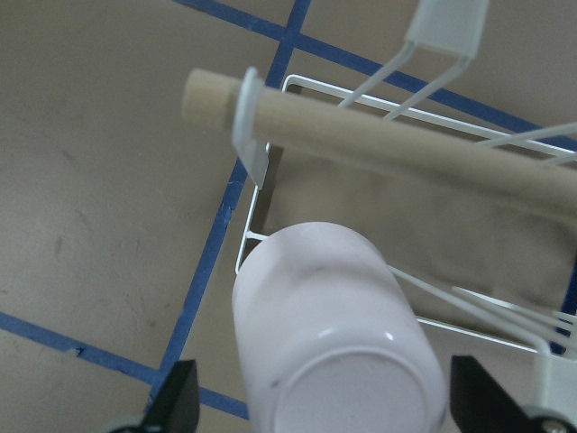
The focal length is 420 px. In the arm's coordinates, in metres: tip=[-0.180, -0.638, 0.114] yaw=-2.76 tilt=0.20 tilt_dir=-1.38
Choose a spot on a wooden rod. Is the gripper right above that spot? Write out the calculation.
Wooden rod: at (301, 124)
Spot straight below the gripper: (321, 367)
Offset right in the image: about -0.010 m
Offset up in the image: about 0.075 m
Image right, in the arm's axes = (cos(yaw), sin(yaw)) = (cos(-2.76), sin(-2.76)) = (-0.928, -0.372)
Image up, in the arm's axes = (-sin(yaw), cos(yaw)) = (0.372, -0.928)
Move = offset right * image right + offset up * image up = -0.010 * (-0.928, -0.372) + 0.075 * (0.372, -0.928) = (0.037, -0.066) m
Goal = tip + move = (-0.180, -0.638) + (0.037, -0.066) = (-0.143, -0.704) m
Length of the move = sqrt(0.037^2 + (-0.066)^2) = 0.076 m
Lined up (within 0.02 m)? 0.076 >= 0.02, so no
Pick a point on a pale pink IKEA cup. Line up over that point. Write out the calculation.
Pale pink IKEA cup: at (337, 356)
Spot straight below the gripper: (321, 367)
Offset right in the image: about 0.000 m
Offset up in the image: about 0.016 m
Image right, in the arm's axes = (cos(yaw), sin(yaw)) = (cos(-2.76), sin(-2.76)) = (-0.928, -0.372)
Image up, in the arm's axes = (-sin(yaw), cos(yaw)) = (0.372, -0.928)
Move = offset right * image right + offset up * image up = 0.000 * (-0.928, -0.372) + 0.016 * (0.372, -0.928) = (0.006, -0.015) m
Goal = tip + move = (-0.180, -0.638) + (0.006, -0.015) = (-0.174, -0.653) m
Length of the move = sqrt(0.006^2 + (-0.015)^2) = 0.016 m
Lined up to begin with (within 0.02 m)? 0.016 < 0.02, so yes
